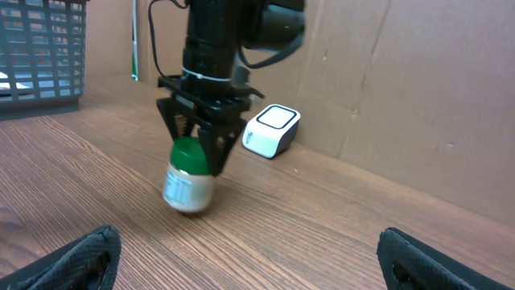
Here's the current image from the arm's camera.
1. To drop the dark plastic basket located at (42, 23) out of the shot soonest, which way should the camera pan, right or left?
Right.
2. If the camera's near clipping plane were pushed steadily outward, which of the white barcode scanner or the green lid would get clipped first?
The green lid.
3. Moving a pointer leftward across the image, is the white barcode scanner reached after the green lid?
No.
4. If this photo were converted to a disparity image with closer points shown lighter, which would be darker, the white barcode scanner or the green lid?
The white barcode scanner.
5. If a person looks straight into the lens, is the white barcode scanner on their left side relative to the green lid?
Yes.
